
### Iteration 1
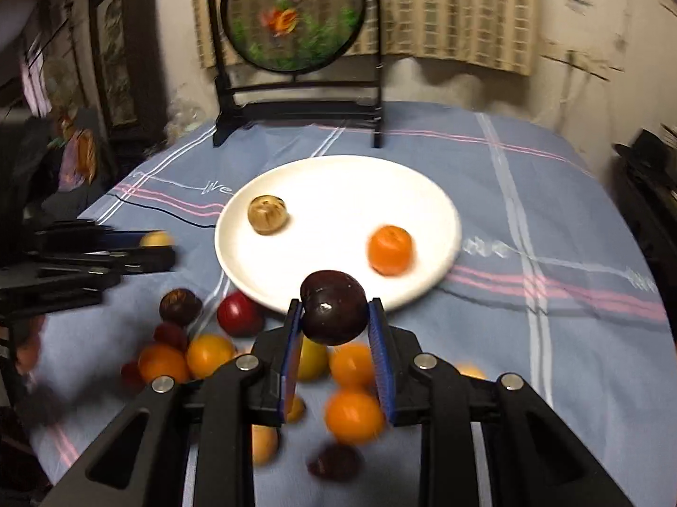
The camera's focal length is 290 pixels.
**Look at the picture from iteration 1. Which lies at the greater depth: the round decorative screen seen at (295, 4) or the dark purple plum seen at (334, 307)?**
round decorative screen


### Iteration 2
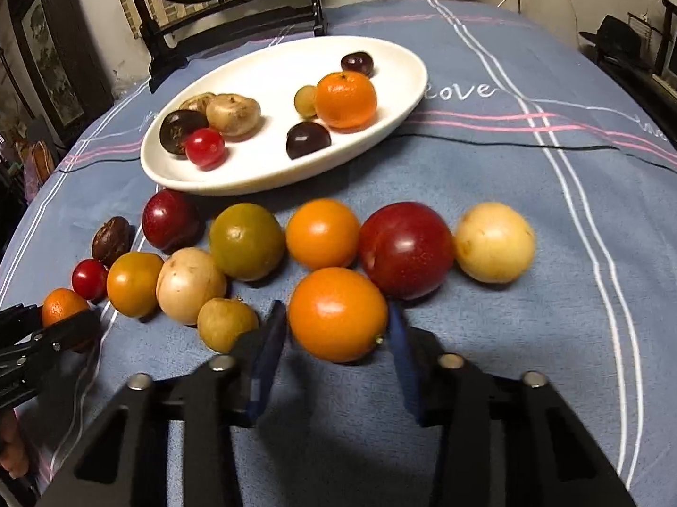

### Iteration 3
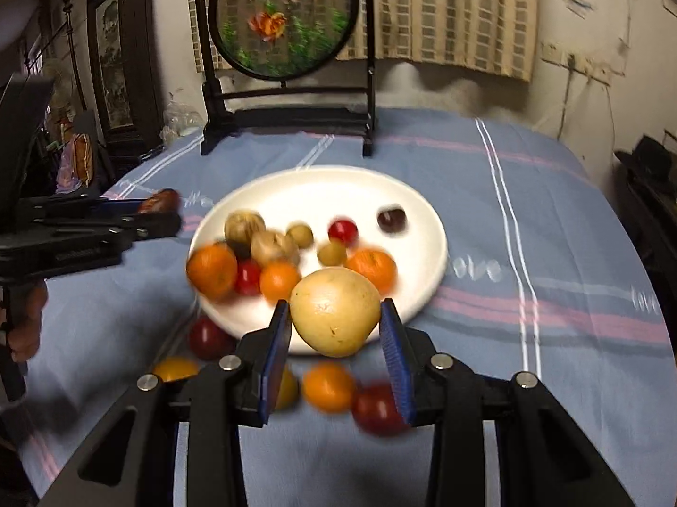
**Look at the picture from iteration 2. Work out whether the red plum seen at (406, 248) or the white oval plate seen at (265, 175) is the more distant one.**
white oval plate

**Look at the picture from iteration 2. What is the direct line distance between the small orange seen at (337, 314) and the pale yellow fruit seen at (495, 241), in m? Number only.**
0.069

